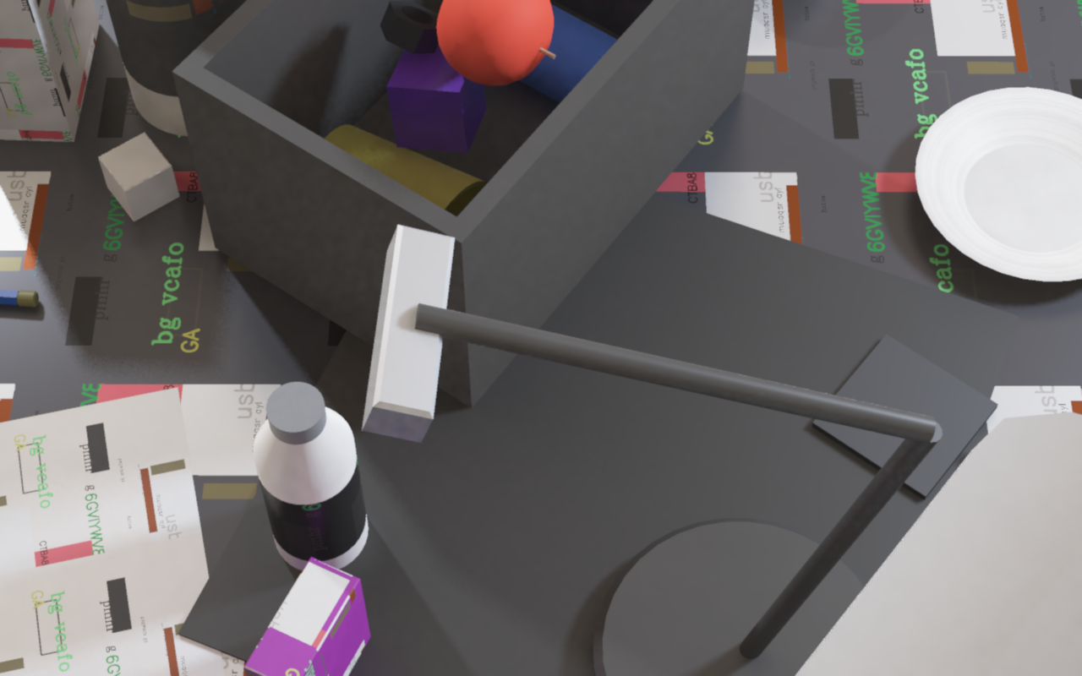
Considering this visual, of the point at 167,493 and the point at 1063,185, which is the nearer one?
the point at 167,493

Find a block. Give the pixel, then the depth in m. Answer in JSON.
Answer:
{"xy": [139, 177], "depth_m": 1.241}

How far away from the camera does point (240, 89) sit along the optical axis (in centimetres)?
115.4

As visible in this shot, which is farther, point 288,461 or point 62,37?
point 62,37

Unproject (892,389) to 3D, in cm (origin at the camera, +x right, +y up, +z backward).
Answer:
(20.9, -3.0, -118.8)

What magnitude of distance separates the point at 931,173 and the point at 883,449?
0.199m

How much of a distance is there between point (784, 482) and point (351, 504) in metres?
0.256

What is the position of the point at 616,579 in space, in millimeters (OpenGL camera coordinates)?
(42, -134, -1112)

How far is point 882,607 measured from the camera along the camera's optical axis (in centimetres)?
48.2

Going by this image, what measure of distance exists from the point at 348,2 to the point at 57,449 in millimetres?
318

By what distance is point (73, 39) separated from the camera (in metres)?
1.286

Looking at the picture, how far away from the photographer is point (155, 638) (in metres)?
1.111

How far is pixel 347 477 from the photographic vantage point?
1.061m

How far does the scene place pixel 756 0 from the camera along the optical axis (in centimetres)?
136.2

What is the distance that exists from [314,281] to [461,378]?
11.0cm

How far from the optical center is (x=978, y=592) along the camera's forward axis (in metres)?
0.467

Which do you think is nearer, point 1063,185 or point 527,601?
point 527,601

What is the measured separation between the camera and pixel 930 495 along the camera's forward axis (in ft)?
3.790
